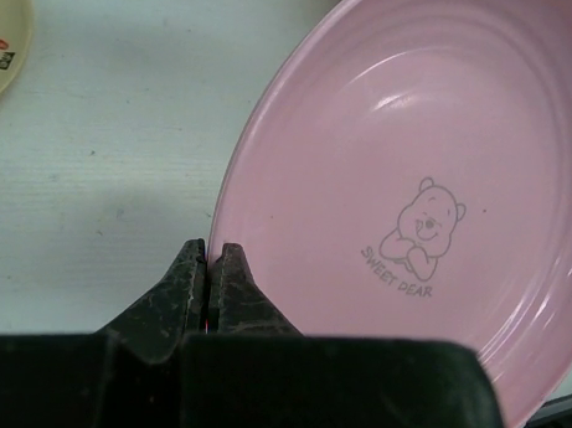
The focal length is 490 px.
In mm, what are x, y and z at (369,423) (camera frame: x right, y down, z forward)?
(5, 13, 32)

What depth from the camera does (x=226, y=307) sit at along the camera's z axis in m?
0.092

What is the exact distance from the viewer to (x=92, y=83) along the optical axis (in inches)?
12.69

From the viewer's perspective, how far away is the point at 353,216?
0.585ft

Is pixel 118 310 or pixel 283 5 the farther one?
pixel 283 5

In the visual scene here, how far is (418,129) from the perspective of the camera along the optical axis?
0.182 m

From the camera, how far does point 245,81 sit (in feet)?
1.271

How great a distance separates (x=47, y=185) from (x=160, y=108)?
98 millimetres

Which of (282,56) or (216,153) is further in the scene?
(282,56)

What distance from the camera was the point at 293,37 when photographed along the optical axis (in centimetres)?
41.7

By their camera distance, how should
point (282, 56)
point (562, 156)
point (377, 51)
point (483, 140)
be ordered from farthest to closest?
point (282, 56) → point (562, 156) → point (483, 140) → point (377, 51)

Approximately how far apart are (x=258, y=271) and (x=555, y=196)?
0.472ft

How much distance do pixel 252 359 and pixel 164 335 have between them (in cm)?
4.8

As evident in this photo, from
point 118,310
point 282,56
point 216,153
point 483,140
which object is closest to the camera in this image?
point 483,140

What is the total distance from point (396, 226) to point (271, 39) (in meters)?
0.269

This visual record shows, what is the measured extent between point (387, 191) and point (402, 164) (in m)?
0.011

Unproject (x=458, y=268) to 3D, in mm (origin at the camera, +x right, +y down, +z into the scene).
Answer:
(71, 23, 212)

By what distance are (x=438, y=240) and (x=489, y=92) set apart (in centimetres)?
6.0

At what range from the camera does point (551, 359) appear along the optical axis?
0.231 meters

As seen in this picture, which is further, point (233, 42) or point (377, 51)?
point (233, 42)

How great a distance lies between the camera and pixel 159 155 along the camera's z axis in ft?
1.127

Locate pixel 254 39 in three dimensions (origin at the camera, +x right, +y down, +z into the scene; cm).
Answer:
(-2.6, -14.4, 39.7)

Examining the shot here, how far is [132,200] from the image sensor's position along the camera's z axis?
1.082ft
